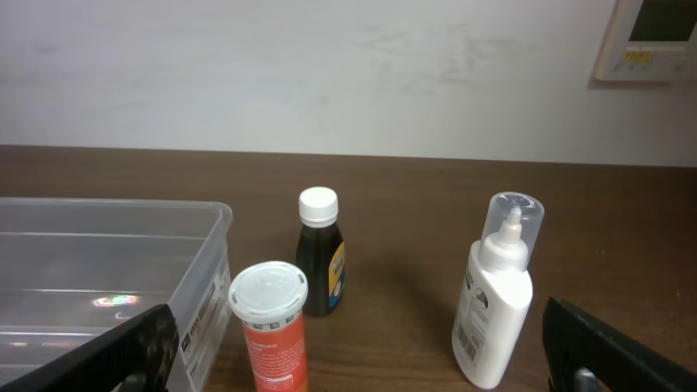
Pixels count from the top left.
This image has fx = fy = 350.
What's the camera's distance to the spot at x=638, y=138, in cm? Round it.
Somewhere near 57cm.
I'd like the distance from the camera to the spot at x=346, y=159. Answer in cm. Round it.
Depth: 61cm.
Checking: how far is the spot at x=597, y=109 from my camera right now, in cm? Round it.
Its depth is about 55cm.
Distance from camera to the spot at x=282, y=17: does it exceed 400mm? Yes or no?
Yes.
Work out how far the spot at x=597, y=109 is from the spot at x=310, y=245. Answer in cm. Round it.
Estimated: 54cm.
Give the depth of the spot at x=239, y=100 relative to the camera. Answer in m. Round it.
Somewhere near 0.59m.
